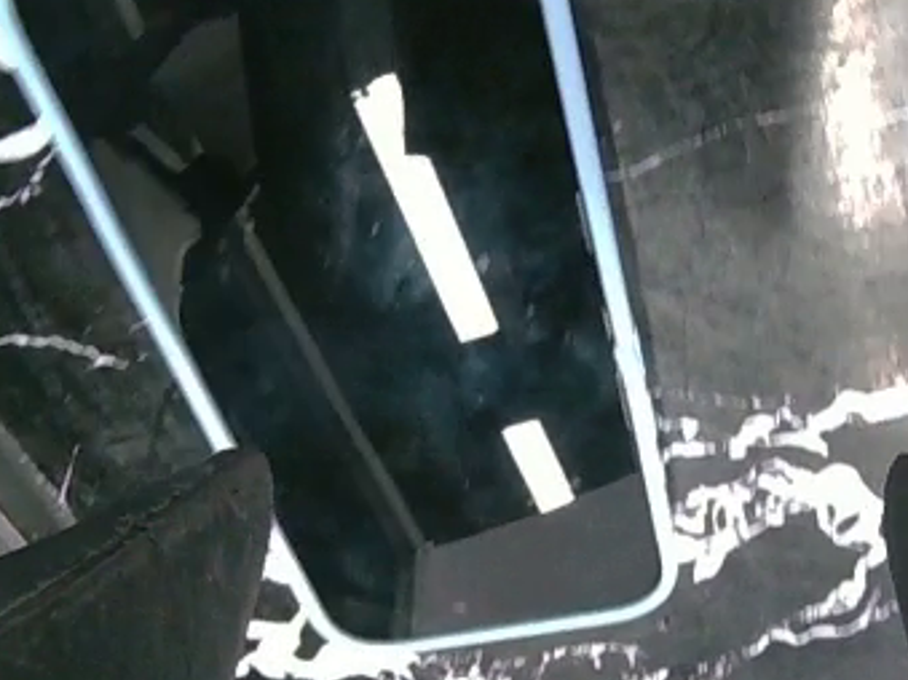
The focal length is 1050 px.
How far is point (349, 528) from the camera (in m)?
0.212
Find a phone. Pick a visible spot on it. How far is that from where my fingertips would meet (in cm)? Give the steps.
Where the fingertips would meet: pixel (575, 482), depth ≈ 14.9 cm
Phone: pixel (301, 65), depth ≈ 15.5 cm
Ahead = object depth - fingertip depth = 15.5 - 14.9 = 0.6 cm
Right of the fingertips ≈ -4.1 cm
Down from the fingertips ≈ -6.1 cm
Total distance = sqrt(ahead^2 + right^2 + down^2) = sqrt(0.6^2 + (-4.1)^2 + (-6.1)^2) = 7.4 cm
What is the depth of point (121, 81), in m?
0.156
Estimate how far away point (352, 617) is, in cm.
23.1
